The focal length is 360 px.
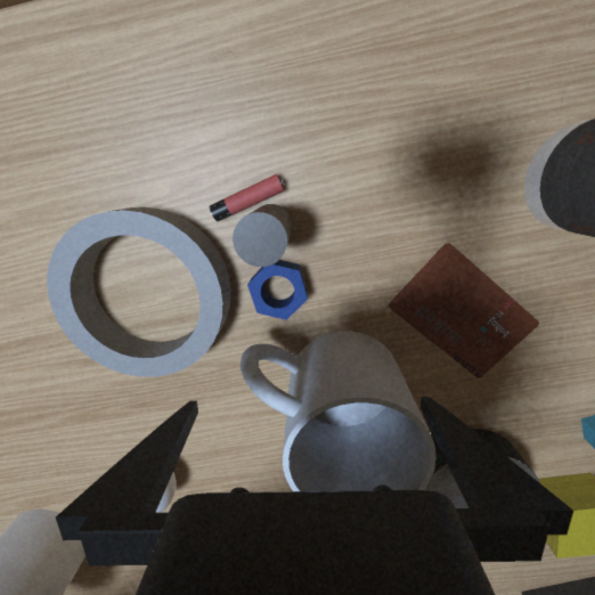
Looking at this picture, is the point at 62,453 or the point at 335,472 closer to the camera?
the point at 335,472

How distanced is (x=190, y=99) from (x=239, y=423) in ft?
0.699

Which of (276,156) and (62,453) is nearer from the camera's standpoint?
(276,156)

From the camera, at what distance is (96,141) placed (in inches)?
8.15

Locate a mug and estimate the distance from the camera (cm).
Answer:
[350,430], 25.4 cm

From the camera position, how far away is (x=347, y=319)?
9.34 inches

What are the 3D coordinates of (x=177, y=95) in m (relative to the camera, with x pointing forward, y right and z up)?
(0.198, -0.066, 0.111)

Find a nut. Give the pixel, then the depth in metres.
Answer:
(272, 303), 0.224 metres

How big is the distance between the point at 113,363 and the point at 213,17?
7.96 inches

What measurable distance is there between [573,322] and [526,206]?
0.086 meters

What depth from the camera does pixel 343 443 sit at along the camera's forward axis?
9.51 inches

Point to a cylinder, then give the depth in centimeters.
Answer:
[262, 235], 16.6 centimeters

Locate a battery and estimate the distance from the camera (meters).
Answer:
(246, 197), 0.204 meters

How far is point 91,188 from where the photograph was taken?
0.707 feet

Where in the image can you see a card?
(463, 311)

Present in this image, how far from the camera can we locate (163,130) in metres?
0.204

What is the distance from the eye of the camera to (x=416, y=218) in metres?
0.215

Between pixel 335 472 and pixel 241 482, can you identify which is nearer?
pixel 335 472

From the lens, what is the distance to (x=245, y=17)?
0.186 metres

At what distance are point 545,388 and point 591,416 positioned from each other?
4.3 cm

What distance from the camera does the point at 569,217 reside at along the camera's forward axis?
0.180 metres

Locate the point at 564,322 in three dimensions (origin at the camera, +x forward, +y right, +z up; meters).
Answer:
(0.233, 0.175, -0.016)
